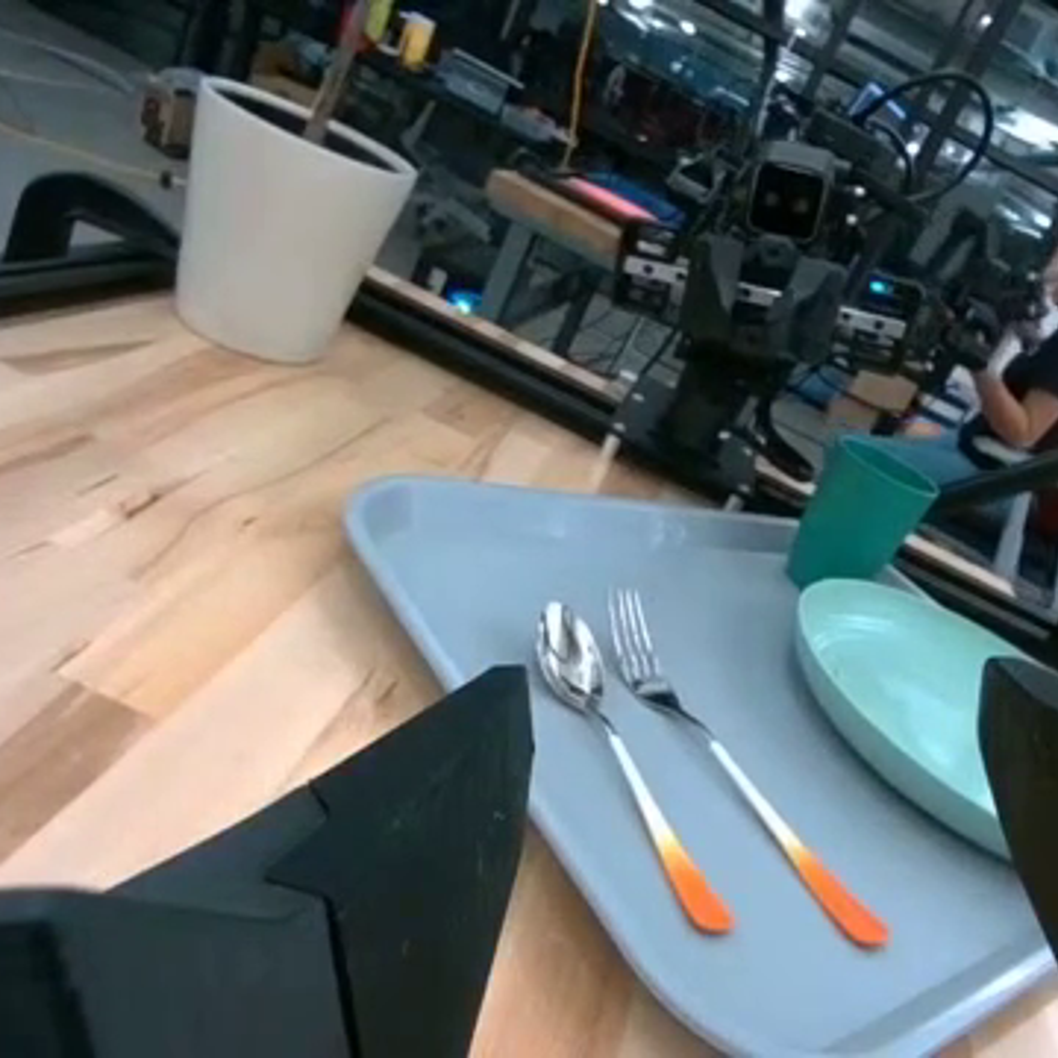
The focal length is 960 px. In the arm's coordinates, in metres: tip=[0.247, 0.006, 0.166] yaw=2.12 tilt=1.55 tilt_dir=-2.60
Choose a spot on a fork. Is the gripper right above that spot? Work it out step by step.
Fork: at (636, 650)
Where the gripper would land: below the image
Gap right in the image ≈ 0.054 m
Gap up in the image ≈ 0.342 m
Image right, in the arm's axes = (cos(yaw), sin(yaw)) = (cos(2.12), sin(2.12)) = (-0.522, 0.853)
Image up, in the arm's axes = (-sin(yaw), cos(yaw)) = (-0.853, -0.522)
Move = gap right * image right + gap up * image up = 0.054 * (-0.522, 0.853) + 0.342 * (-0.853, -0.522) = (-0.320, -0.132) m
Goal = tip + move = (0.247, 0.006) + (-0.320, -0.132) = (-0.073, -0.126) m
Length of the move = sqrt((-0.320)^2 + (-0.132)^2) = 0.346 m
Lined up (within 0.02 m)? 0.346 >= 0.02, so no
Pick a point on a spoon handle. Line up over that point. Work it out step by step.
Spoon handle: at (706, 912)
Where the gripper would land: below the image
Gap right in the image ≈ 0.091 m
Gap up in the image ≈ 0.178 m
Image right, in the arm's axes = (cos(yaw), sin(yaw)) = (cos(2.12), sin(2.12)) = (-0.522, 0.853)
Image up, in the arm's axes = (-sin(yaw), cos(yaw)) = (-0.853, -0.522)
Move = gap right * image right + gap up * image up = 0.091 * (-0.522, 0.853) + 0.178 * (-0.853, -0.522) = (-0.199, -0.015) m
Goal = tip + move = (0.247, 0.006) + (-0.199, -0.015) = (0.048, -0.009) m
Length of the move = sqrt((-0.199)^2 + (-0.015)^2) = 0.200 m
Lined up before the move (within 0.02 m)? 0.200 >= 0.02, so no
